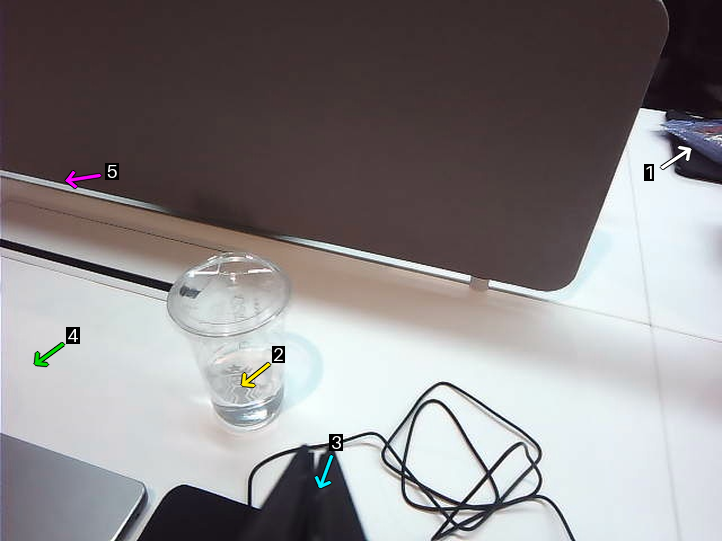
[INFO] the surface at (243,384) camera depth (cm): 42.9
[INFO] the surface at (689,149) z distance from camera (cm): 94.0
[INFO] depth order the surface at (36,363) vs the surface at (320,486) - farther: surface at (36,363)
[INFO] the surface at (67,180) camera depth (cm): 76.2
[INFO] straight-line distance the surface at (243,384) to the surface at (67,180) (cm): 52.7
